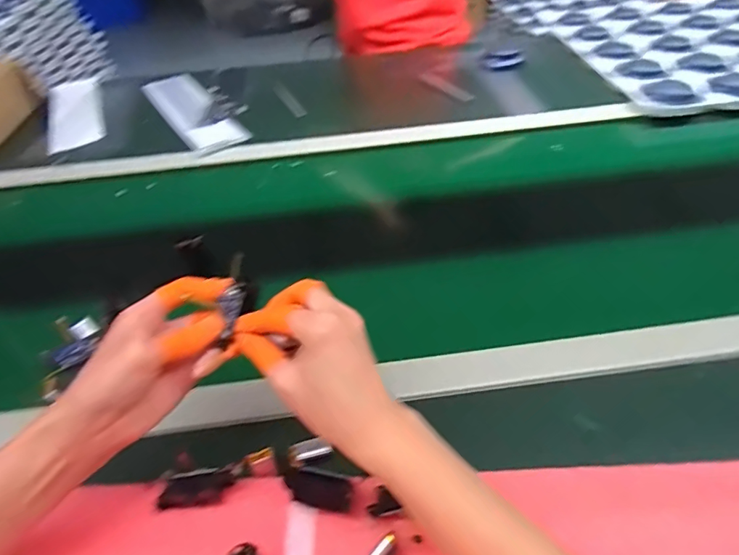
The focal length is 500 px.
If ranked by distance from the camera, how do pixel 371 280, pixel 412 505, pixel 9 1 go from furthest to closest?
pixel 9 1, pixel 371 280, pixel 412 505

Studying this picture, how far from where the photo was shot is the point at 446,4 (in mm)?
1169

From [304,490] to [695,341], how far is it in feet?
1.235

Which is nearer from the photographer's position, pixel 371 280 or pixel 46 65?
pixel 371 280

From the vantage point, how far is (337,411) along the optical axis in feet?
0.942

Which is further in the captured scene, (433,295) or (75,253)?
(75,253)

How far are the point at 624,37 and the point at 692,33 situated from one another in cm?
13.8

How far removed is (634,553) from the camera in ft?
1.130

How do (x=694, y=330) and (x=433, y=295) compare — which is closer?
(x=694, y=330)

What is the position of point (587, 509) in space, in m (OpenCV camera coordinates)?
(0.157, 0.167, 0.362)

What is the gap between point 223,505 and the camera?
1.203ft

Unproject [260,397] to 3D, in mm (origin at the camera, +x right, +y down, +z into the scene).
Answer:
(-97, 107, 446)

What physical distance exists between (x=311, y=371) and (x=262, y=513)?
5.38 inches

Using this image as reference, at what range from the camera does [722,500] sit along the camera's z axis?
355mm

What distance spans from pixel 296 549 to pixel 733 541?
0.297m

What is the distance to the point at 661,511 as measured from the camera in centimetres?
35.5

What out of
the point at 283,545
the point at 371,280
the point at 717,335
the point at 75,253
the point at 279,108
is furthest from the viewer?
the point at 279,108

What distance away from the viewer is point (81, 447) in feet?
1.020

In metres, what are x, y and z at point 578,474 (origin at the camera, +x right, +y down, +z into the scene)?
(0.155, 0.146, 0.374)

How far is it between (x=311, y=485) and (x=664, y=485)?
0.257m

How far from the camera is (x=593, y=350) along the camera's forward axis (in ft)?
1.523

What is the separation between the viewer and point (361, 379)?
290 millimetres

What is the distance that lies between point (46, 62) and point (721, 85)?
153.3 cm
